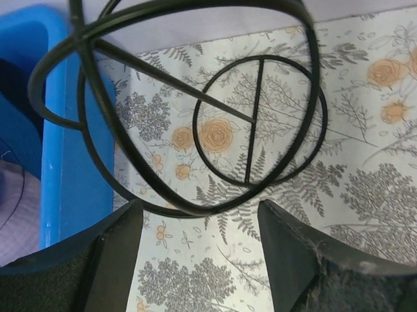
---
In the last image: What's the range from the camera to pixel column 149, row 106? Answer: 14.9in
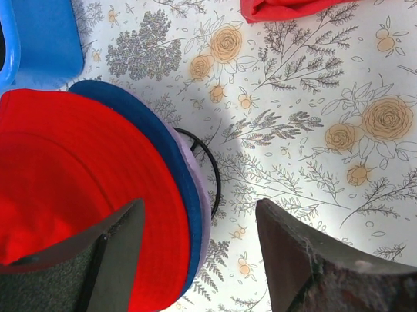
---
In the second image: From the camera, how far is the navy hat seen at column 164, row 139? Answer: 9.8in
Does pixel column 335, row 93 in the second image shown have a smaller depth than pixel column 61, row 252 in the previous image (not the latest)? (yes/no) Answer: no
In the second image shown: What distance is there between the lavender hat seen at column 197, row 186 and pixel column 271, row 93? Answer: 5.5in
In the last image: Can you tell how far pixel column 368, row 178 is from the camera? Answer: 11.1in
